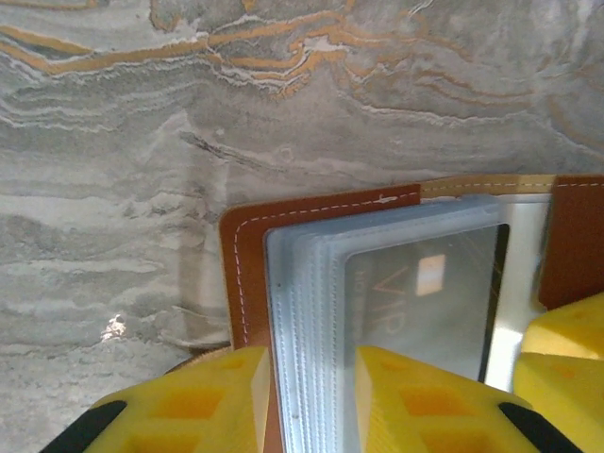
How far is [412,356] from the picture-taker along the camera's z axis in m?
0.107

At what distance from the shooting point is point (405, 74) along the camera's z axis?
0.098 metres

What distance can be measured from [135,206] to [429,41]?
0.086m

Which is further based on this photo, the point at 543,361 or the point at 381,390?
the point at 543,361

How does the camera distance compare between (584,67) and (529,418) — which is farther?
(584,67)

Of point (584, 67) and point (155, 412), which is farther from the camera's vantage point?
point (584, 67)

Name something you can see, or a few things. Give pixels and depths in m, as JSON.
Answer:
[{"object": "grey card marked VIP", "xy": [425, 293], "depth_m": 0.101}]

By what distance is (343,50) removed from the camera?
0.091 meters

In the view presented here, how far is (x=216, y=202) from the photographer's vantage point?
0.304 ft

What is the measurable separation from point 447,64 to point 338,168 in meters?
0.042

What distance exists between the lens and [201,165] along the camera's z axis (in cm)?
8.9

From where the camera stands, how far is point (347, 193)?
0.098 metres

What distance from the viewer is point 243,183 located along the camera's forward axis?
9.4 centimetres

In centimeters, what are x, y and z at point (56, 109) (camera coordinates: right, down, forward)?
(-5.2, -2.5, 7.6)

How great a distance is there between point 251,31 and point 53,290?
7.6 centimetres

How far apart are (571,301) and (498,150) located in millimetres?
58

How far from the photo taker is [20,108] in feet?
0.243

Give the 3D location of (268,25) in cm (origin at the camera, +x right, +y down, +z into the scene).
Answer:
(-0.9, -4.6, 8.4)
